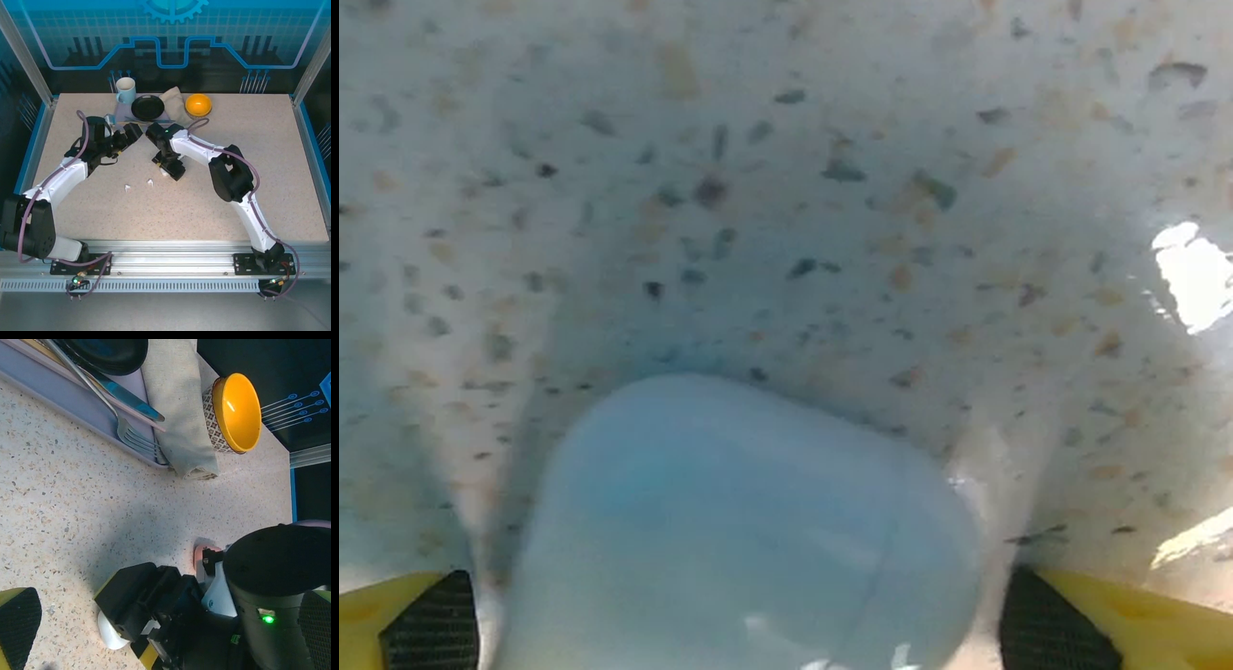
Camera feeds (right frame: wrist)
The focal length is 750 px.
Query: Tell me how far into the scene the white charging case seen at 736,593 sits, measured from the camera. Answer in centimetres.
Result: About 7.7 centimetres
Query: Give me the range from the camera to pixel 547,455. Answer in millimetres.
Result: About 85 millimetres
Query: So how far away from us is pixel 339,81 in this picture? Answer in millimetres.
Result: About 67 millimetres
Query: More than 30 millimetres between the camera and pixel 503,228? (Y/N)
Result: Y
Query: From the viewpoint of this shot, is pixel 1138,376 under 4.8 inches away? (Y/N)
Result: Y
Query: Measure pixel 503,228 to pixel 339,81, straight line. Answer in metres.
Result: About 0.020 metres
